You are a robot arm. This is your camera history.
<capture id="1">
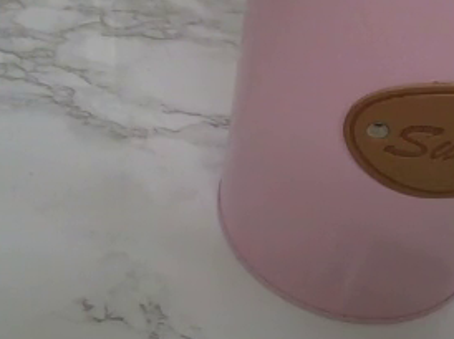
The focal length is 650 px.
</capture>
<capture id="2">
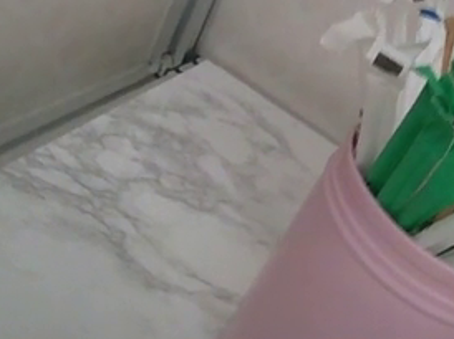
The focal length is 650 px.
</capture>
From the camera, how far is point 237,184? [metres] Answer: 0.477 meters
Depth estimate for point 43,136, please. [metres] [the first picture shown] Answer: 0.277 meters
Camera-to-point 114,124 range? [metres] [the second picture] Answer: 0.476 meters
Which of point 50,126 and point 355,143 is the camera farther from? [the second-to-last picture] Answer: point 50,126
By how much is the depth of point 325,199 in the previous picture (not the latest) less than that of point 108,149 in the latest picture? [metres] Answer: 0.261 meters
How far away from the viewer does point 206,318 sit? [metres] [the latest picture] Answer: 0.376 meters
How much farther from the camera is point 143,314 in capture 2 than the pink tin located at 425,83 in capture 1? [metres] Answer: 0.209 meters
